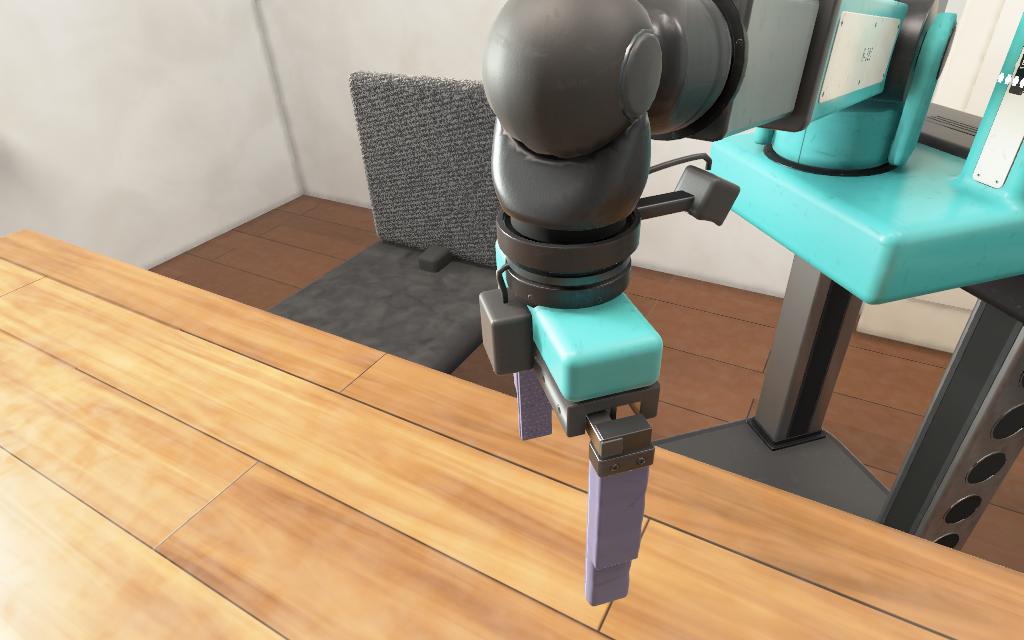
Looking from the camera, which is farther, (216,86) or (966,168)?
(216,86)

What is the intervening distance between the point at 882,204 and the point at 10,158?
2.770m

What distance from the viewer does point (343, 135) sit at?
305.6 centimetres

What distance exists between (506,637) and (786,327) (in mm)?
918

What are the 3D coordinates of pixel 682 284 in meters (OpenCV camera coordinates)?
(0.692, -0.144, 2.448)

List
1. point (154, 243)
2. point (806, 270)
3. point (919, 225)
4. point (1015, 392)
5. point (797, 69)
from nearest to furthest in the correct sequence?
1. point (797, 69)
2. point (919, 225)
3. point (1015, 392)
4. point (806, 270)
5. point (154, 243)

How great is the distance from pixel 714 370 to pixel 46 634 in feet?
5.928

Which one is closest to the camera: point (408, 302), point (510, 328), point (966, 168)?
point (510, 328)

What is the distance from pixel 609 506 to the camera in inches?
11.54

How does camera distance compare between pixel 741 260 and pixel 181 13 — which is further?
pixel 181 13

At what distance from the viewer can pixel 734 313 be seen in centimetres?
225.9

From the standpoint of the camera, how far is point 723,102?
0.316m

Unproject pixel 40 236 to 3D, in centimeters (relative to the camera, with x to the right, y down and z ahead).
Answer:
(-103.0, -18.2, 131.8)

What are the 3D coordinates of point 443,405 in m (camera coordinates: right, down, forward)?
(-0.091, 0.114, 0.804)

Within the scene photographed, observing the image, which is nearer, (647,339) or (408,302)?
(647,339)

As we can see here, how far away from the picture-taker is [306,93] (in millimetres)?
3037

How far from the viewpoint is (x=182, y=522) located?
664 millimetres

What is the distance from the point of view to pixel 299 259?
9.125 ft

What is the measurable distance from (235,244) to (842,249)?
2.865 metres

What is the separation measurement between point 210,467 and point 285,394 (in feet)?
0.460

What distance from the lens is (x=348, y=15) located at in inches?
105.15

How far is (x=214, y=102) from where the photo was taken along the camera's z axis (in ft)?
9.332

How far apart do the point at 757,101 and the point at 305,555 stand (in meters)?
0.581
